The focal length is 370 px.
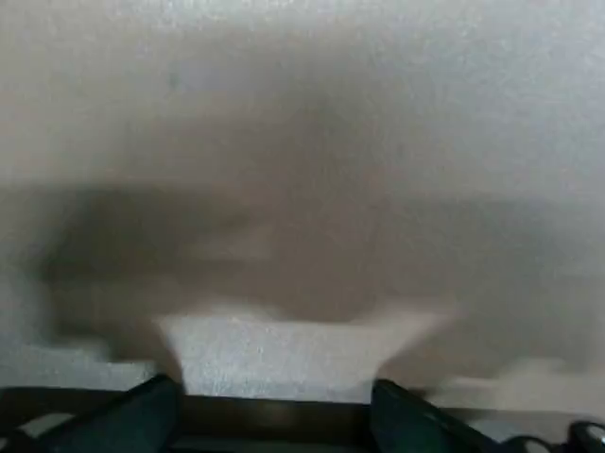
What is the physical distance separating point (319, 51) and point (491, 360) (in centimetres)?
10.6

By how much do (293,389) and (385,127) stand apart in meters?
0.089

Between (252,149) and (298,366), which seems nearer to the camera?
(252,149)

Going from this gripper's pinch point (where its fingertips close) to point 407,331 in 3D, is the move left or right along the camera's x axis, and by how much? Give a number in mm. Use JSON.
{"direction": "right", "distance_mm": 41}

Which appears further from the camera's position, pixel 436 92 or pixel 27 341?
pixel 27 341

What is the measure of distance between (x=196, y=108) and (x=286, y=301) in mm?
62

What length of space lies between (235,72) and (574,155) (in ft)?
0.300

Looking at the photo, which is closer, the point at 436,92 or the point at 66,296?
the point at 436,92

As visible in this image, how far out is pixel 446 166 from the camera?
9.9 centimetres

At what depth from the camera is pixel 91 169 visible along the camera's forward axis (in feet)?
0.337

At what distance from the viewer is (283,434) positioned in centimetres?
12.9

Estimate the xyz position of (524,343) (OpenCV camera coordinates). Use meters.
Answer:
(0.069, 0.035, 0.113)

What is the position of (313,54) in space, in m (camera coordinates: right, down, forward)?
(0.002, -0.045, 0.092)

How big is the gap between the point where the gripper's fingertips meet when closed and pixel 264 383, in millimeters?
33

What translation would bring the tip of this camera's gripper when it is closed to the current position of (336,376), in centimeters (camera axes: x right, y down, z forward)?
(1.9, -0.3, -3.5)

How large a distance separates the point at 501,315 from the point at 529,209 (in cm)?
3.4

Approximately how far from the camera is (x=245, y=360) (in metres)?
0.121

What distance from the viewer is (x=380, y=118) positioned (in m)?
0.096

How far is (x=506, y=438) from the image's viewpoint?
0.091 metres

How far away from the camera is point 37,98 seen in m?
0.097

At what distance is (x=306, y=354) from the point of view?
0.119 m

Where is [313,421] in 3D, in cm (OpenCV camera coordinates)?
(0.3, 6.6, 12.7)

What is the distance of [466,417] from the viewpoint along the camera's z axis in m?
0.091

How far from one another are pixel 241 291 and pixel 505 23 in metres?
0.101
